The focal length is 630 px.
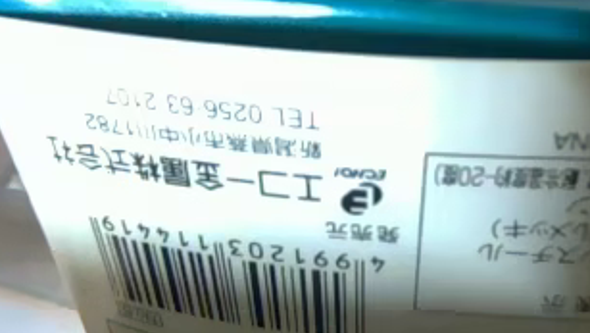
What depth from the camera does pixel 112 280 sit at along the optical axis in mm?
67

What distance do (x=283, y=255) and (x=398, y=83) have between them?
0.02 meters

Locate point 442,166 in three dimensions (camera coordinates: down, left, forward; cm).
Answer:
(0.0, -1.2, 5.1)

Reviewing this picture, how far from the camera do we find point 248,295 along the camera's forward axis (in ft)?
0.21

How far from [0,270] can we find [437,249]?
1.109ft

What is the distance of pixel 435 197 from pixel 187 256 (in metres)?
0.03

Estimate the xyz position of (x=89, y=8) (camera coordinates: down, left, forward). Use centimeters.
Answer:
(-1.3, 1.6, 5.3)

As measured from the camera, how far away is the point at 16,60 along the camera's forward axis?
5.6 centimetres

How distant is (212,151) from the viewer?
5.5 cm

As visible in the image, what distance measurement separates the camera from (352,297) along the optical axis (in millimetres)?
60

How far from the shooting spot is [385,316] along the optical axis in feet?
0.20

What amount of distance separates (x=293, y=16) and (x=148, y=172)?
20 millimetres

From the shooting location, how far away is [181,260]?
0.207 ft

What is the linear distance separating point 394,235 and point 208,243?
18mm

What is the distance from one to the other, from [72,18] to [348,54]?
0.02m

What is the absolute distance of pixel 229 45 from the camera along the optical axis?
0.05 metres

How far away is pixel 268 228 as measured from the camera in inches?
2.29

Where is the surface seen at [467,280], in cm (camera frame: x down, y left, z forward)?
(1.1, -1.6, 5.6)
